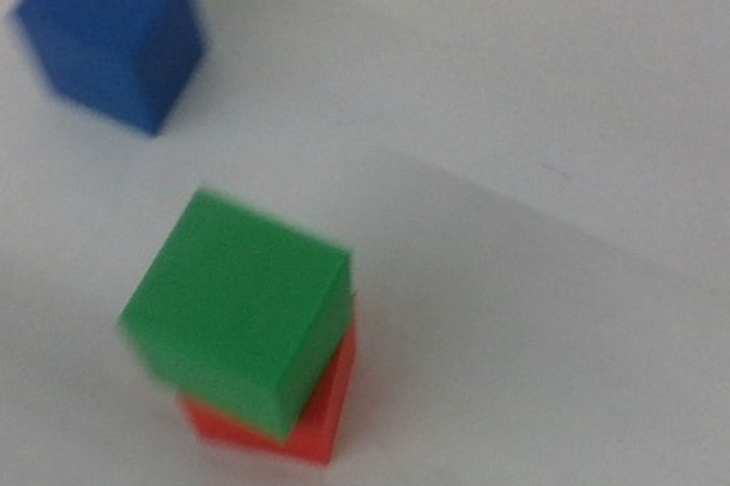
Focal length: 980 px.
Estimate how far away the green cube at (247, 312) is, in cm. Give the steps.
True span ~ 6.6 cm
Edges: (150, 264), (332, 355)
Span in pixels = sqrt((332 - 150)**2 + (355 - 264)**2) = 203 px
Depth = focal length * true span / span in pixels = 980 * 6.6 / 203 = 31.9 cm
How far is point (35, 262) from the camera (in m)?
0.402
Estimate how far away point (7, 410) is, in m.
0.382
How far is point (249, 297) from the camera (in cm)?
29.2
